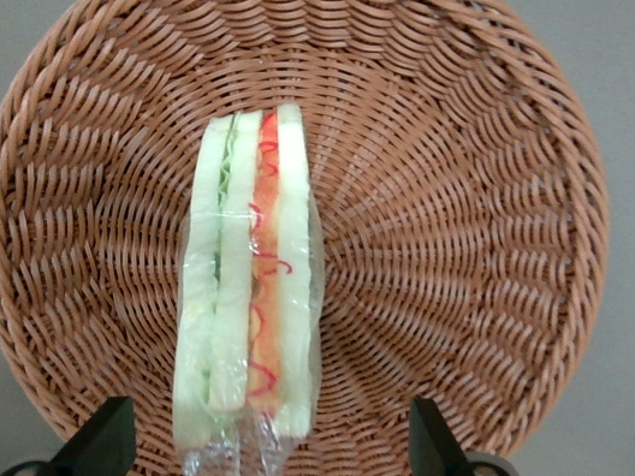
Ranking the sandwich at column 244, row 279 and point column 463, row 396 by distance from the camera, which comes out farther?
The more distant is point column 463, row 396.
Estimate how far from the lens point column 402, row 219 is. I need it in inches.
The depth is 9.9 in.
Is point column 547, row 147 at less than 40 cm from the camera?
Yep.
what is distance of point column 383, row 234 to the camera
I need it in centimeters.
The depth is 25.3 cm.
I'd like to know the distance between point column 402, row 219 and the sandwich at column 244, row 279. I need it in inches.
About 4.3 in.
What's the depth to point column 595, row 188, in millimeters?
Estimated at 208 mm.
